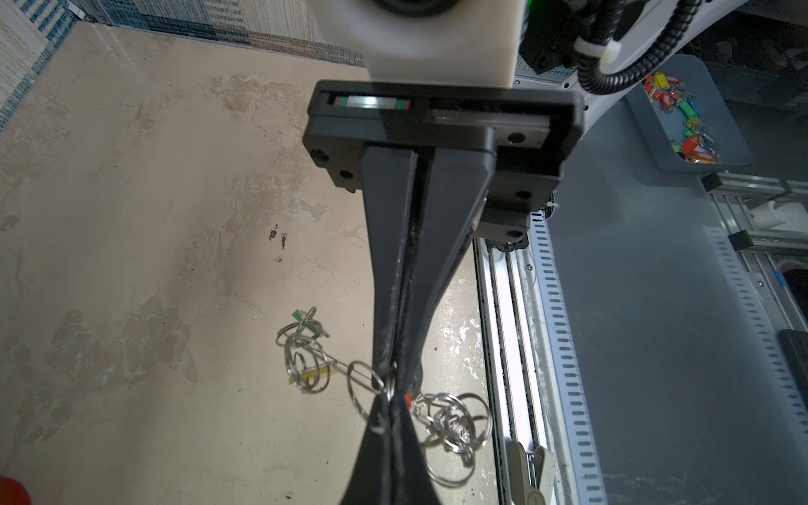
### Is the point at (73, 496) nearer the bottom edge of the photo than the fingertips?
Yes

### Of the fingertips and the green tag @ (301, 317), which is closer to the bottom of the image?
The fingertips

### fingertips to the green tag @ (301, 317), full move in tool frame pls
Left by 11.2 centimeters, down by 16.4 centimeters, forward by 23.8 centimeters

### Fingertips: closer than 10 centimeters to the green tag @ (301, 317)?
No

